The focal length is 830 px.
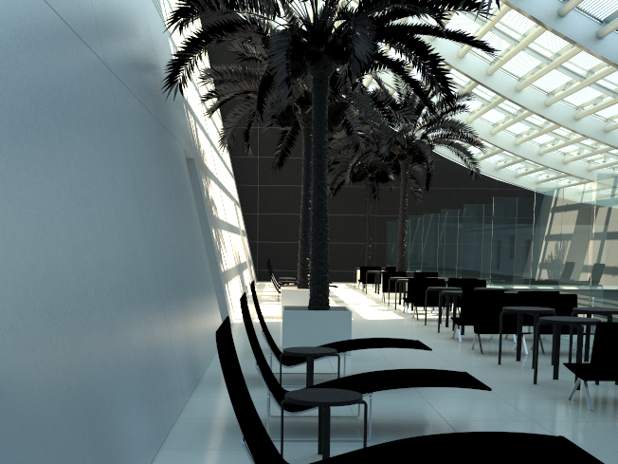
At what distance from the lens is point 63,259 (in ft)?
15.6

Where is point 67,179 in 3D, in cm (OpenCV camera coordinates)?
(-153, -32, 533)

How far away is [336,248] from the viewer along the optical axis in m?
37.2

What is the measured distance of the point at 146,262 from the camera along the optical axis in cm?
765

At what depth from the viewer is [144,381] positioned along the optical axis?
6.22 metres

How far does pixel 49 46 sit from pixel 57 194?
129 cm

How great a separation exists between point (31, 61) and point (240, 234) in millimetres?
24749

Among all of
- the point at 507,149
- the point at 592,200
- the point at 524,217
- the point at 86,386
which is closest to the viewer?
the point at 86,386

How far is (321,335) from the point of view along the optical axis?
11.9 m

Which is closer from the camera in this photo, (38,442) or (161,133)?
(38,442)

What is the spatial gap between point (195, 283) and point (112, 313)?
228 inches

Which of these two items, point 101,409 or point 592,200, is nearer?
point 101,409

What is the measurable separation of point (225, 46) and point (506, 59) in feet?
56.4

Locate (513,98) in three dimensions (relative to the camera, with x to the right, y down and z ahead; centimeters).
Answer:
(588, -378, 2472)

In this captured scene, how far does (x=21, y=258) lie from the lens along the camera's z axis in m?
3.97

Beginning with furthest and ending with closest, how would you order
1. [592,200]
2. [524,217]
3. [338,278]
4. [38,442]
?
[338,278]
[524,217]
[592,200]
[38,442]

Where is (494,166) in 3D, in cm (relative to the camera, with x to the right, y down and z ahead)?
(808, -279, 3696)

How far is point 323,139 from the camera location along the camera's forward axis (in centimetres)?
1250

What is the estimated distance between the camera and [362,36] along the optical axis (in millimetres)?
11054

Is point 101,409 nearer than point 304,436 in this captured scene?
Yes

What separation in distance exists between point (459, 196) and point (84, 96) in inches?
1258

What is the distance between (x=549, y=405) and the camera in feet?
26.9

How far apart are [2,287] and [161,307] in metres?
4.34
